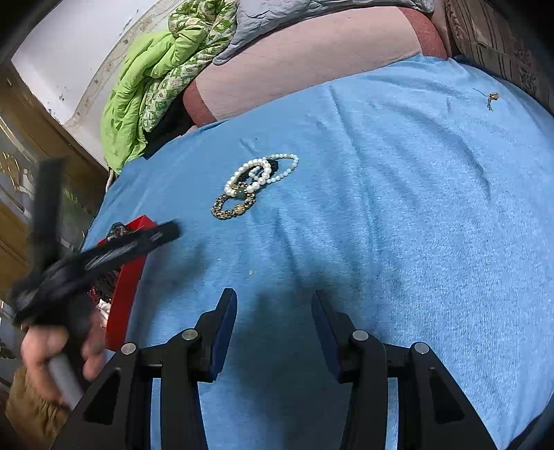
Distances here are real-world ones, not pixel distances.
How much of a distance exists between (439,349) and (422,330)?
20 millimetres

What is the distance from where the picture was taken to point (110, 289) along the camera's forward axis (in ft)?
0.843

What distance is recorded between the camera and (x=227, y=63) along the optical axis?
1.373 feet

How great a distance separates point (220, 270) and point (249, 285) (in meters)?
0.044

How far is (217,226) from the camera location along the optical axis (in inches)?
10.20

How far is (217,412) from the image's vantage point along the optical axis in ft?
0.421

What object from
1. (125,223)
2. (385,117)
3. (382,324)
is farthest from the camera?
(125,223)

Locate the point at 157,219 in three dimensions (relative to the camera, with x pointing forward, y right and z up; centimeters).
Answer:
(35.8, -21.8, 3.6)

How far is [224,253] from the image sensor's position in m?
0.226

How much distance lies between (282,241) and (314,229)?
32 mm

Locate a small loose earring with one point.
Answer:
(491, 97)

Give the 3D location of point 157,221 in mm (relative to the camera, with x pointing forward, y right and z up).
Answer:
(355, -216, 33)

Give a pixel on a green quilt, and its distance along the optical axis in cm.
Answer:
[148,80], 49.9 cm

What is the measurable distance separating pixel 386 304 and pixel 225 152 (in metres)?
0.363

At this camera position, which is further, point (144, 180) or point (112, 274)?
point (144, 180)

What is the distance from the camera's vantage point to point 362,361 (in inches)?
2.40

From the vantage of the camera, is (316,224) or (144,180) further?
(144,180)

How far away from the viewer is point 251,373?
14.0cm

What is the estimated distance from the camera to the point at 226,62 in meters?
0.419
